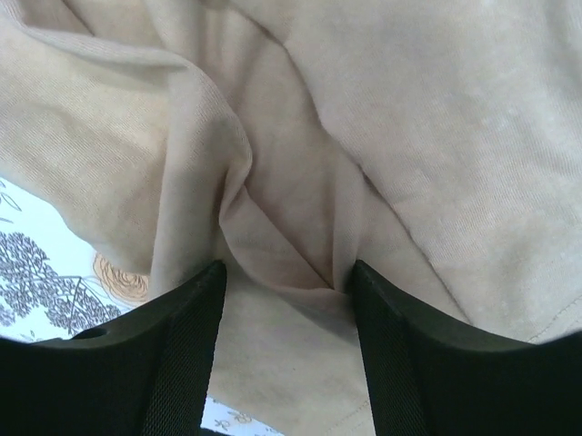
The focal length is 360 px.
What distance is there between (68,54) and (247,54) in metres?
0.063

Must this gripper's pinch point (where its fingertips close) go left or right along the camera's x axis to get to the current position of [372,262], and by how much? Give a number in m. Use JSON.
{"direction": "right", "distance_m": 0.035}

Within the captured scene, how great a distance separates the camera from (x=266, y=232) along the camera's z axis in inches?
5.56

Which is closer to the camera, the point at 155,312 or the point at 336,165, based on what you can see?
the point at 155,312

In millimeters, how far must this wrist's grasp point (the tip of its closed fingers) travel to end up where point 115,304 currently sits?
100

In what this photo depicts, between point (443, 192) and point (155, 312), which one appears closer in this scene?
point (155, 312)

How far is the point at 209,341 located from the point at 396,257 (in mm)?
78

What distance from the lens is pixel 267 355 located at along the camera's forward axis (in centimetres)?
16.9

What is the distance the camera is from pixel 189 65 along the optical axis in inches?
4.61

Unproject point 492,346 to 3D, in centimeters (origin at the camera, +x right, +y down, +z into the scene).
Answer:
(3.6, 2.2, 6.3)

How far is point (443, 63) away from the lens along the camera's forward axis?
0.372ft

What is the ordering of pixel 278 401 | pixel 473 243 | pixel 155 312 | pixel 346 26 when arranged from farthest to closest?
pixel 278 401, pixel 473 243, pixel 346 26, pixel 155 312

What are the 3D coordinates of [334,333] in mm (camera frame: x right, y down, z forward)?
(20, 51, 163)

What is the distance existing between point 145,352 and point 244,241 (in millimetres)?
74

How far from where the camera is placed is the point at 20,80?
127 mm

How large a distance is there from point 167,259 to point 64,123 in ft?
0.207

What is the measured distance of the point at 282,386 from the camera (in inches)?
6.90

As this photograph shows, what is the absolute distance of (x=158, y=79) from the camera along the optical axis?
12.4cm

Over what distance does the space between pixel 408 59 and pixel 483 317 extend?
105 mm

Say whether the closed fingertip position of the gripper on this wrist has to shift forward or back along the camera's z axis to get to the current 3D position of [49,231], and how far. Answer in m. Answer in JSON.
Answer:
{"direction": "forward", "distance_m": 0.019}

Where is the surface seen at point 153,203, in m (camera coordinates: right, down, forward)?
(-0.054, -0.008, 0.141)

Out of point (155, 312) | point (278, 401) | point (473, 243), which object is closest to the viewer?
point (155, 312)

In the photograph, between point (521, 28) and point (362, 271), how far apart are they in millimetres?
91

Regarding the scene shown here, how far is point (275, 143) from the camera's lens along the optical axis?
13.3 cm

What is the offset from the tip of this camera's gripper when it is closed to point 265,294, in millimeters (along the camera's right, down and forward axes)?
(-10, 13, 7)

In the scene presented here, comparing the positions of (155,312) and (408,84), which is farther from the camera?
(408,84)

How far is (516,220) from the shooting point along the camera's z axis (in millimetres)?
128
